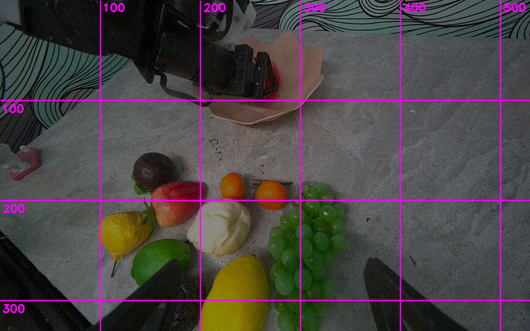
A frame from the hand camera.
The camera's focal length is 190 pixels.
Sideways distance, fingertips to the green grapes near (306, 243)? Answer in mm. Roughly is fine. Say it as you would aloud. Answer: right thirty-six millimetres
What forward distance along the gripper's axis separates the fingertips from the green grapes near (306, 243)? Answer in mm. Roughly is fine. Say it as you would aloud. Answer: seventy-two millimetres
